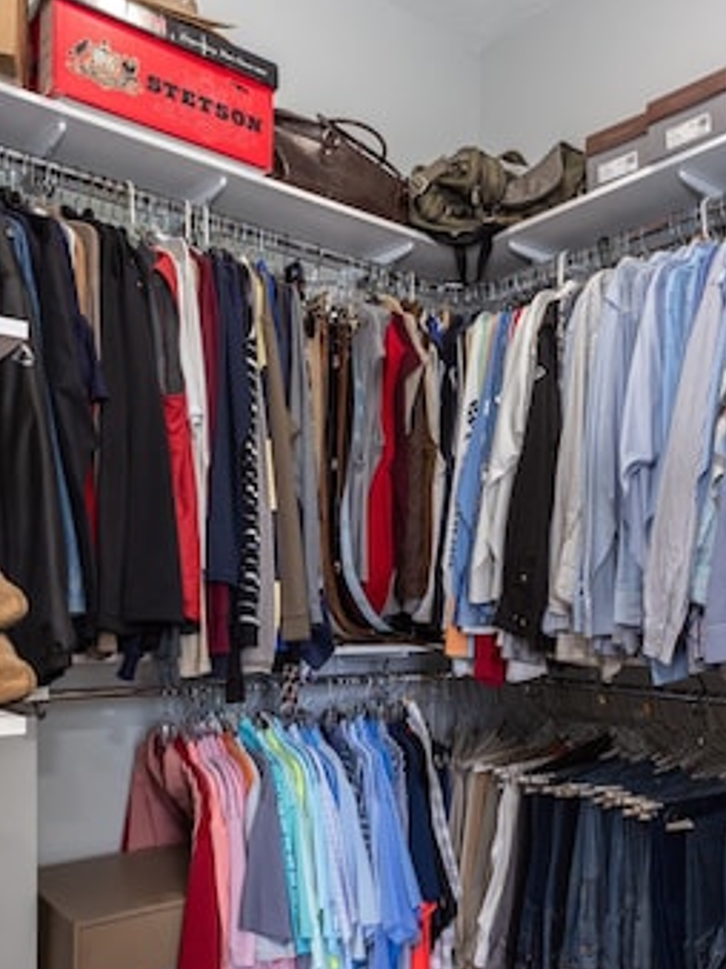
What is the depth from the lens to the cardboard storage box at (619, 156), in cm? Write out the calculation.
Edges: (645, 115), (589, 190)
Actual span parallel to the image plane ≈ 22.8 cm
Apparent span = √((645 - 589)² + (190 - 115)²) = 94 px
Focal length ≈ 870 px
Distance = focal length × actual span / apparent span = 870 × 22.8 / 94 = 211.0 cm
